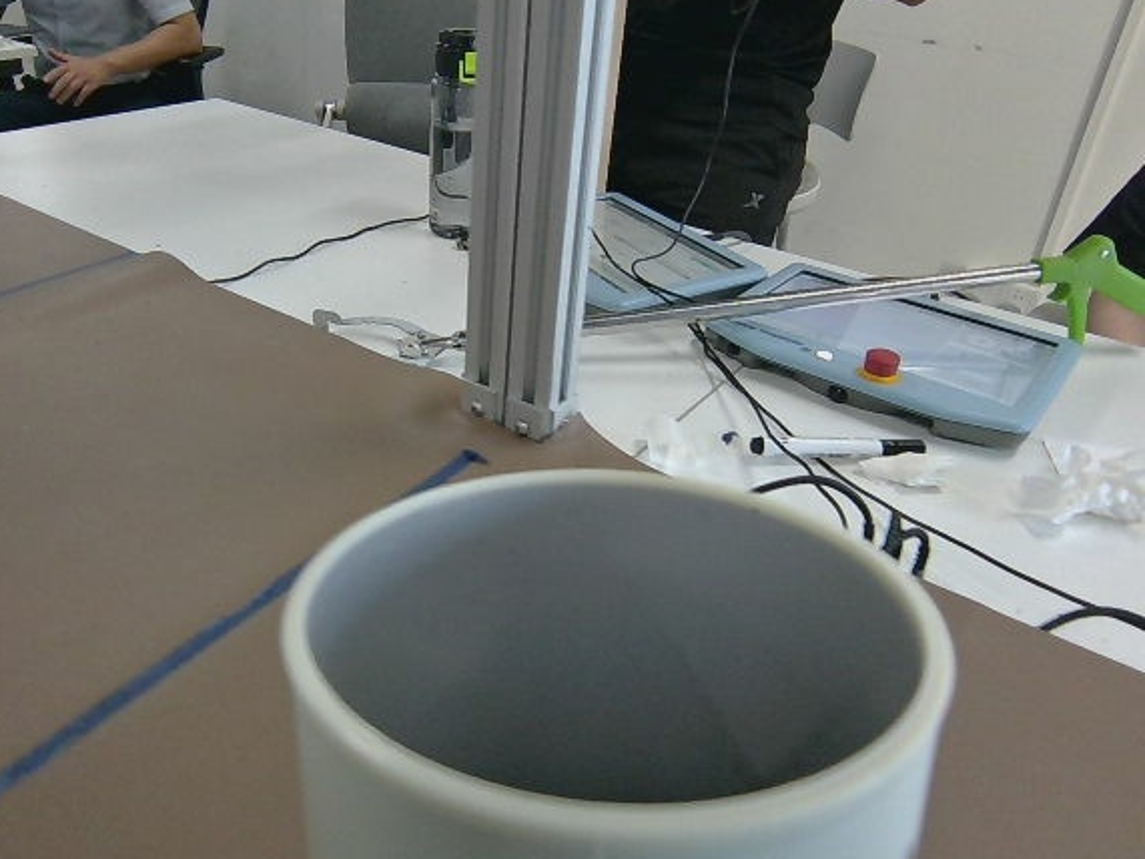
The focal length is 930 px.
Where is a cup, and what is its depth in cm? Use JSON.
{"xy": [586, 687], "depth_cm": 14.7}
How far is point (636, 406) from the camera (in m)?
0.80
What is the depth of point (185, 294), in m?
0.71
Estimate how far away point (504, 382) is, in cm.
53.6
